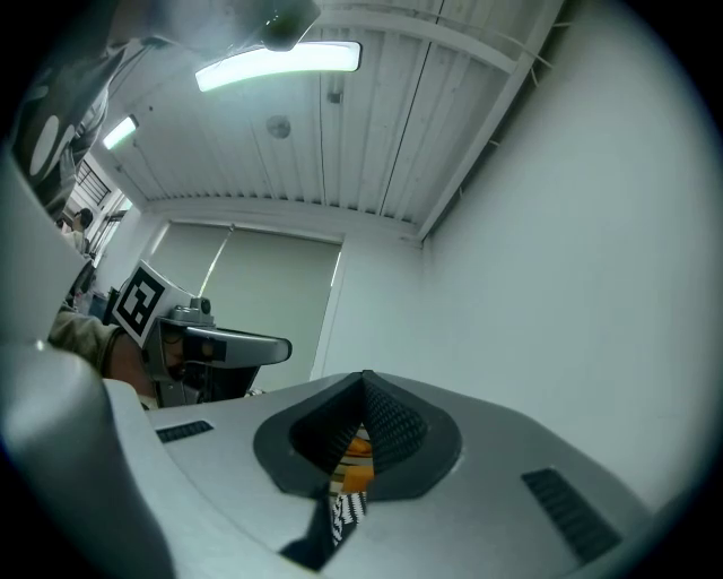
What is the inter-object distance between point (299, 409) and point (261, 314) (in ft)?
6.33

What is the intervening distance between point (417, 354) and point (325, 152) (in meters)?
2.11

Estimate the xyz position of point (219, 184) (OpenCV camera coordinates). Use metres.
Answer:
(-1.938, -1.417, 1.717)

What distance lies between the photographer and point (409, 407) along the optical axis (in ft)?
0.23

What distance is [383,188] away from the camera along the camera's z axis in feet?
5.34

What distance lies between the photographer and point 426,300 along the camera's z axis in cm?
168.7

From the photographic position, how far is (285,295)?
5.813 feet

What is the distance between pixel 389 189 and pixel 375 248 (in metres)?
0.66

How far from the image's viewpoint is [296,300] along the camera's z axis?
1.77 m

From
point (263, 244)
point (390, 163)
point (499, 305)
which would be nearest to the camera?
point (499, 305)

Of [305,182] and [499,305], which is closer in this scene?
[499,305]

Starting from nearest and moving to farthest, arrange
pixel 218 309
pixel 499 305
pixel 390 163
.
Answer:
pixel 499 305 → pixel 390 163 → pixel 218 309

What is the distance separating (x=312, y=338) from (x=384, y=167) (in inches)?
70.93

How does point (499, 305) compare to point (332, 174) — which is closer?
point (499, 305)

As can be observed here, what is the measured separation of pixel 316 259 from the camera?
1.97 meters

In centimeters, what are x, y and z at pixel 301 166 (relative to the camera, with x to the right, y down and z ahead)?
(-63.0, -126.6, 150.3)

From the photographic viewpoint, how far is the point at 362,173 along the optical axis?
1515mm

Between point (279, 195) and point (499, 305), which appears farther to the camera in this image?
point (279, 195)

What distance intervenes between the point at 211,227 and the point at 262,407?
3.10 meters

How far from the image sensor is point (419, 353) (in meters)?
1.53

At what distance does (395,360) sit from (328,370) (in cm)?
61.8

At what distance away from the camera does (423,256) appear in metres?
1.93

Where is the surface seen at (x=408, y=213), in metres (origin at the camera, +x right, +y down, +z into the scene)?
(0.548, -0.884, 1.870)
